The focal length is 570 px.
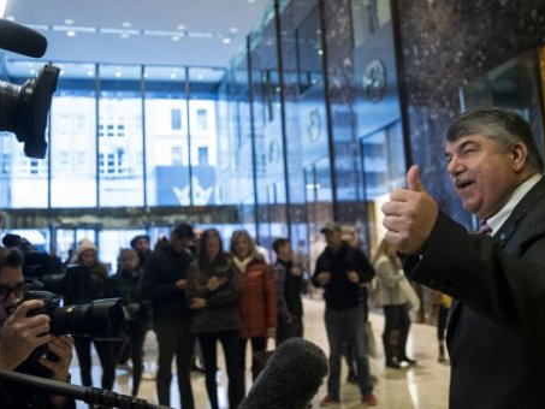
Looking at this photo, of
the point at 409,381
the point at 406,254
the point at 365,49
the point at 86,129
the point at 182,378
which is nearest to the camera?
the point at 406,254

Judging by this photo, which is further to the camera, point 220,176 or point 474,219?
point 220,176

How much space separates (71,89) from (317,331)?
42.2 ft

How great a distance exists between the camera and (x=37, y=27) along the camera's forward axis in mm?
14014

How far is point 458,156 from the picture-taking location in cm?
142

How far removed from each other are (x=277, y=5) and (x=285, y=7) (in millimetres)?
402

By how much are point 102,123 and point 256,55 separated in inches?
229

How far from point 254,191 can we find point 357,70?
21.6 feet

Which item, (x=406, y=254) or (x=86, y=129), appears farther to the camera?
(x=86, y=129)

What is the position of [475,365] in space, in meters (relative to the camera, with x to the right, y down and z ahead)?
(0.46, 0.36, 1.31)

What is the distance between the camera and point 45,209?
648 inches

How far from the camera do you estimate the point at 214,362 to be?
4.21 meters

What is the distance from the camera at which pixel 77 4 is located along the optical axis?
500 inches

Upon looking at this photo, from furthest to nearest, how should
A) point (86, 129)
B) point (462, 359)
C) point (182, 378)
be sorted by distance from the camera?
point (86, 129) > point (182, 378) > point (462, 359)

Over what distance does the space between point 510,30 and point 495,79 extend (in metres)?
0.45

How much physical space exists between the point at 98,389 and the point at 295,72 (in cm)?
1134

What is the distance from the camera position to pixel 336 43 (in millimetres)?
9670

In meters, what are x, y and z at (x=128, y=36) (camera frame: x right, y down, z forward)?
(-3.87, -4.50, 14.97)

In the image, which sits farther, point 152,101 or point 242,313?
point 152,101

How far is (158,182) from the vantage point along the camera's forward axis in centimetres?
1776

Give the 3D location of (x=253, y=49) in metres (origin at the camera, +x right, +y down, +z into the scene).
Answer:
(-0.51, -4.06, 14.87)

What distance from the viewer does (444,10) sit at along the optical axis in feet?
21.0

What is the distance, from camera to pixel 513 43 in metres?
5.30
